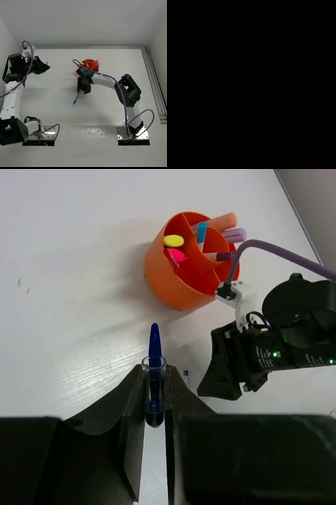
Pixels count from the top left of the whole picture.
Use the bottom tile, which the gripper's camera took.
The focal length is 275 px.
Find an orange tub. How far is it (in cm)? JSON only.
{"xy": [170, 275], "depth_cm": 40.9}
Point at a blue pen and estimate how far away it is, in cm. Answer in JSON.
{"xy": [155, 347], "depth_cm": 13.3}
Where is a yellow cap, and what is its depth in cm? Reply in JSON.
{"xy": [174, 241], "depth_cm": 39.9}
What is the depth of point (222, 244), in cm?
43.7
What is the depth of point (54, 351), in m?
0.385
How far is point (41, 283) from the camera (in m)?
0.402
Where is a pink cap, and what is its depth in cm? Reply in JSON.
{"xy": [177, 256], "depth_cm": 40.3}
